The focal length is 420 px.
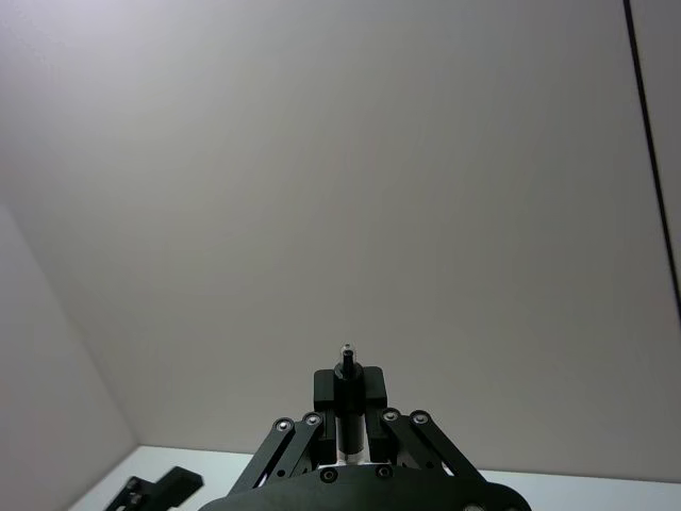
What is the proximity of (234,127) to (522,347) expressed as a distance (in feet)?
1.337

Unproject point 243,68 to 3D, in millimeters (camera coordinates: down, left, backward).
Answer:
(-204, 103, -454)

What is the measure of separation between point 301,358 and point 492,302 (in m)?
0.282

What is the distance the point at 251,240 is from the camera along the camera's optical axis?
0.549 metres

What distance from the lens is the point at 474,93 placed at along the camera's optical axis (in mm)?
368

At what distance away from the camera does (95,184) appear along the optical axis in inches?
25.05

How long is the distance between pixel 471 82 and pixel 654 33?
12.9 cm

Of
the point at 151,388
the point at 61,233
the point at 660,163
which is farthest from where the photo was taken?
the point at 151,388

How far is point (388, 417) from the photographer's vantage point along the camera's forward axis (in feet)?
0.499

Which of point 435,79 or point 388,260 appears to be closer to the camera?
point 435,79

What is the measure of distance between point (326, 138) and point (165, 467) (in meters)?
0.684

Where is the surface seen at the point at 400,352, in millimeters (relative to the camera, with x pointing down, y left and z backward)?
(121, -77, -521)

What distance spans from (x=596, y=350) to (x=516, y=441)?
0.529 feet

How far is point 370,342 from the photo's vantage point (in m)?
0.534

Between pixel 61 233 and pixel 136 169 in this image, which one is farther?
pixel 61 233

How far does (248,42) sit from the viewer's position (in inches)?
17.25

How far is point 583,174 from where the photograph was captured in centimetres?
35.7

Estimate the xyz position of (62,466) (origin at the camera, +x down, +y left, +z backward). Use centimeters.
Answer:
(37.3, 48.8, -73.4)

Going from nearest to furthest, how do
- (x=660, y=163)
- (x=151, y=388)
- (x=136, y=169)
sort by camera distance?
(x=660, y=163) → (x=136, y=169) → (x=151, y=388)

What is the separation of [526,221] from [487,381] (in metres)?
0.200

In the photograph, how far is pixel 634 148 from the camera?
334 millimetres

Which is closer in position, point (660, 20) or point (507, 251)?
point (660, 20)

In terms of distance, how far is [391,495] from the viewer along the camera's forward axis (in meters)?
0.099
